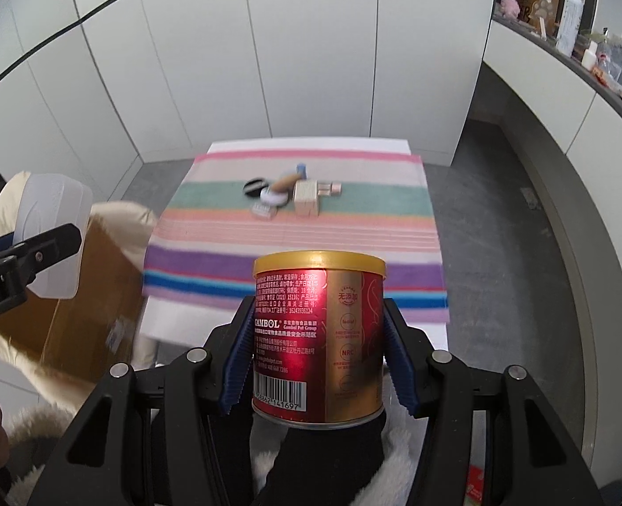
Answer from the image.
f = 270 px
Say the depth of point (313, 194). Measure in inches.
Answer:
19.7 inches
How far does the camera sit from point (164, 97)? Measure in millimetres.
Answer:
1034 millimetres
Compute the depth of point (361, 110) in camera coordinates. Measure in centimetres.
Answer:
104.3 centimetres
